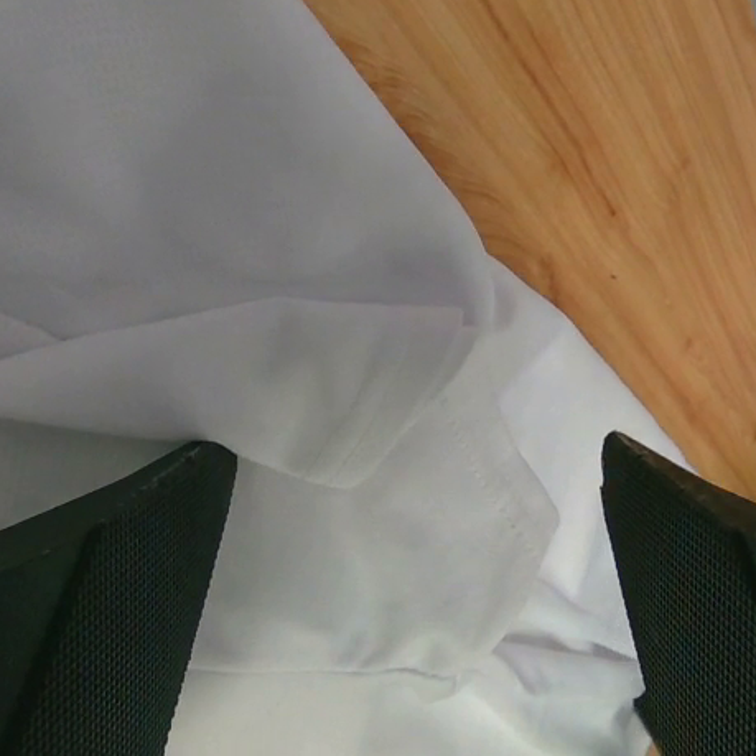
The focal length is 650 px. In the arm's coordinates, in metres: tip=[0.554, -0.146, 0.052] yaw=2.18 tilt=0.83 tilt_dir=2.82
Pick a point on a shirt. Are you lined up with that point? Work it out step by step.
Shirt: at (129, 163)
Spot straight below the gripper: (358, 419)
Gap right in the picture ≈ -0.045 m
Gap up in the picture ≈ 0.065 m
Picture right, in the arm's axes = (cos(yaw), sin(yaw)) = (cos(2.18), sin(2.18)) = (-0.572, 0.820)
Picture up, in the arm's axes = (-sin(yaw), cos(yaw)) = (-0.820, -0.572)
Move = gap right · picture right + gap up · picture up = -0.045 · (-0.572, 0.820) + 0.065 · (-0.820, -0.572) = (-0.028, -0.074) m
Goal = tip + move = (0.554, -0.146) + (-0.028, -0.074) = (0.526, -0.220) m
Distance to move = √((-0.028)² + (-0.074)²) = 0.079 m
Lined up (within 0.02 m)? 0.079 ≥ 0.02, so no
